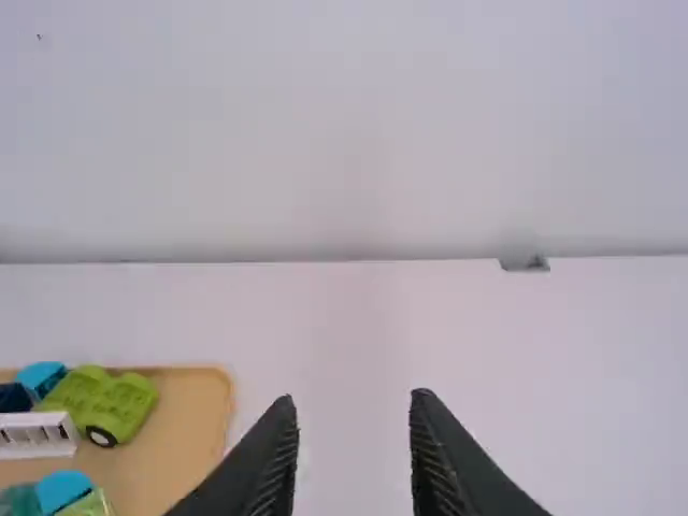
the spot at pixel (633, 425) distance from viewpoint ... 0.39 m.
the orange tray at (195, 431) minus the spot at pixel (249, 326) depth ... -0.11 m.
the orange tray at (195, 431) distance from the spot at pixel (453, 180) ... 0.41 m.
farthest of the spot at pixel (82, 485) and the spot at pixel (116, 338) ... The spot at pixel (116, 338).
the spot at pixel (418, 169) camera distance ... 0.53 m.
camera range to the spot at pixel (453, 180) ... 0.54 m.
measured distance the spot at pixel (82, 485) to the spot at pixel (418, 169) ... 0.46 m.
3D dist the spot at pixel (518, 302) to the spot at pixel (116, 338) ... 0.48 m.
